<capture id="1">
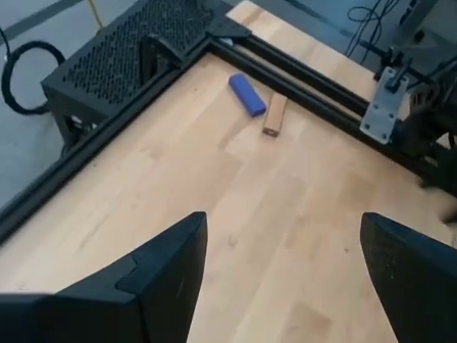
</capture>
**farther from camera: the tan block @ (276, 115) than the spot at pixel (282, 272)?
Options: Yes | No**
Yes

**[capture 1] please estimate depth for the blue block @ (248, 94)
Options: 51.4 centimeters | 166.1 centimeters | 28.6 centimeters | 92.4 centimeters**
51.4 centimeters

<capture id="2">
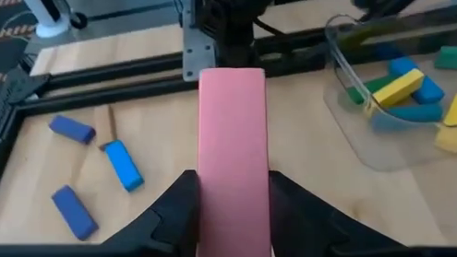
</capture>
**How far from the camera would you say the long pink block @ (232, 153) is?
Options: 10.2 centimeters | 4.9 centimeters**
10.2 centimeters

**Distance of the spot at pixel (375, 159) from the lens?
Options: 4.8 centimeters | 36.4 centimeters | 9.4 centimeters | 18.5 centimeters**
36.4 centimeters

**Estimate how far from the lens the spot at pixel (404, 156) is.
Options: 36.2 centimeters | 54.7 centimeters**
36.2 centimeters

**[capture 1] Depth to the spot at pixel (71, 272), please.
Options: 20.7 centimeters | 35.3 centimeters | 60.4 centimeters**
35.3 centimeters

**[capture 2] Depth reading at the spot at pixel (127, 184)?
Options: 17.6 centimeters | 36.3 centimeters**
36.3 centimeters

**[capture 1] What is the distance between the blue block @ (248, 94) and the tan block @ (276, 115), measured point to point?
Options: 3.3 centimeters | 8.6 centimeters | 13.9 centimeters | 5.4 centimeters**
5.4 centimeters

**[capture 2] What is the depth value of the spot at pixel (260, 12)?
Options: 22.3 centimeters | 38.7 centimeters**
38.7 centimeters

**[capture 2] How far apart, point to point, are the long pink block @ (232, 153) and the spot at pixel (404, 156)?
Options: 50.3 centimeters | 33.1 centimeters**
33.1 centimeters

